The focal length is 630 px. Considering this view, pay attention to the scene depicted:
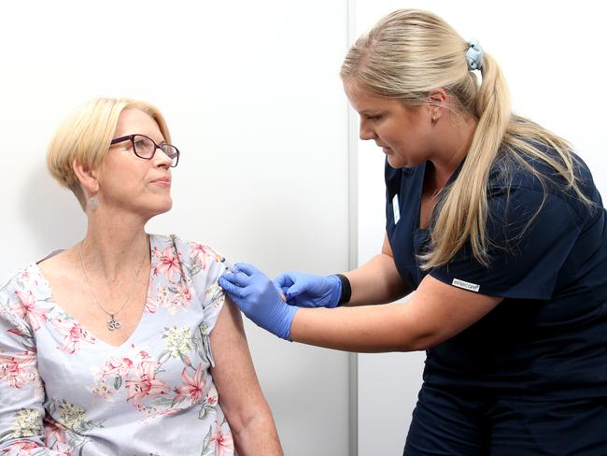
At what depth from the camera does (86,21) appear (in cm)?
160

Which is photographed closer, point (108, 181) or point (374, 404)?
point (108, 181)

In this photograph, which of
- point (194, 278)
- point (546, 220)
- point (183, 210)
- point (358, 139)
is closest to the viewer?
point (546, 220)

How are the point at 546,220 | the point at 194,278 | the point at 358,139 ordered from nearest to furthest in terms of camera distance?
1. the point at 546,220
2. the point at 194,278
3. the point at 358,139

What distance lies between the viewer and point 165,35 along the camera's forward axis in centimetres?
171

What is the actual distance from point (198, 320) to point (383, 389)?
995 mm

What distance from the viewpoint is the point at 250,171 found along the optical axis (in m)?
1.91

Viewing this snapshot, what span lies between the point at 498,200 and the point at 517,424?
0.50 meters

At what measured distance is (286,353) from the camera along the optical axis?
81.4 inches

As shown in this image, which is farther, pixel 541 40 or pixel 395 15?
pixel 541 40

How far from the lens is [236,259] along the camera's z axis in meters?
1.91

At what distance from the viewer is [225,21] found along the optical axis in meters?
1.83

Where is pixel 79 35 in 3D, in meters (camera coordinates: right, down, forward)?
(-0.56, -0.48, 1.59)

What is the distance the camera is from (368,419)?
223 centimetres

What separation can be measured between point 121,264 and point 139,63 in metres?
0.56

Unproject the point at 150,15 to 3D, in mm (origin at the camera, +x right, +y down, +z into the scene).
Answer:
(-406, -565, 1686)

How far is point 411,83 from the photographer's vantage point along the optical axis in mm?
1269

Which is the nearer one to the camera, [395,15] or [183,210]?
[395,15]

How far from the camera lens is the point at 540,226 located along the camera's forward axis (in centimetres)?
122

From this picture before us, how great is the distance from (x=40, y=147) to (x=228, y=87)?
21.7 inches

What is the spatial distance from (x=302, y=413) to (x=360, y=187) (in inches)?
31.1

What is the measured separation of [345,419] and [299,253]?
25.7 inches

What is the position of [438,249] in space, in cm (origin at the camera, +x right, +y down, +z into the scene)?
(28, 4, 130)
